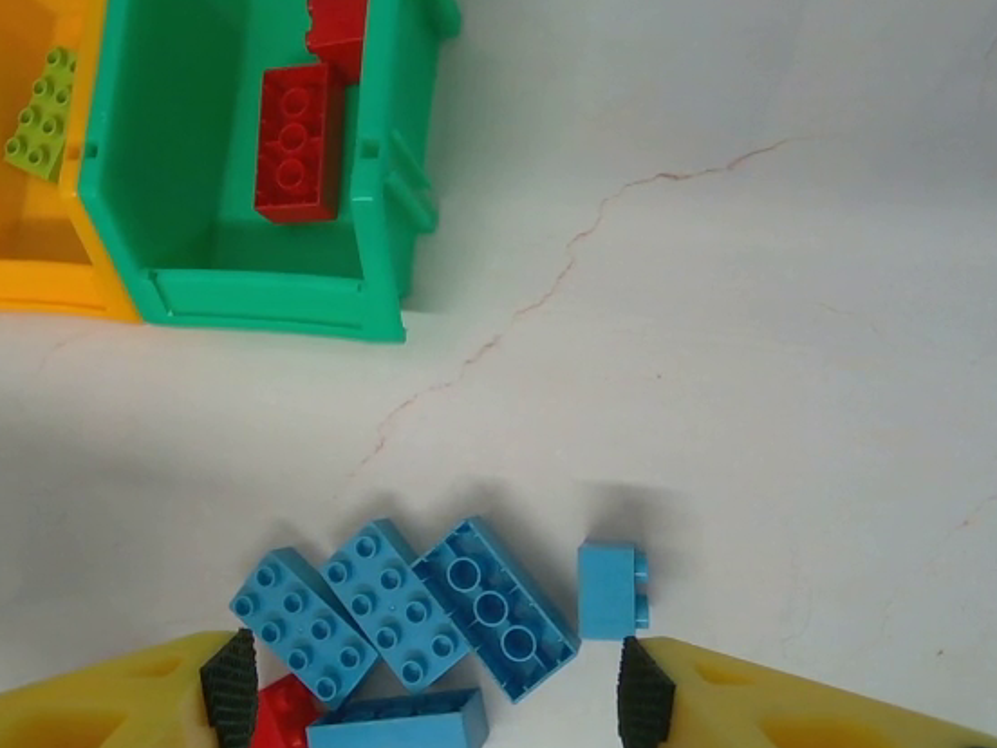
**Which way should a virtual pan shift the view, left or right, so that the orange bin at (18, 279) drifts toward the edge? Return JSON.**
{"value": "right"}

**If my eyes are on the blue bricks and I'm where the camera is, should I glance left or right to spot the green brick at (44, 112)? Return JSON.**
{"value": "left"}

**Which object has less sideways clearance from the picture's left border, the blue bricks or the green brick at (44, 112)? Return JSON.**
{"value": "the green brick"}

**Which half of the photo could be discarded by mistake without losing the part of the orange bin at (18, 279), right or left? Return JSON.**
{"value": "right"}

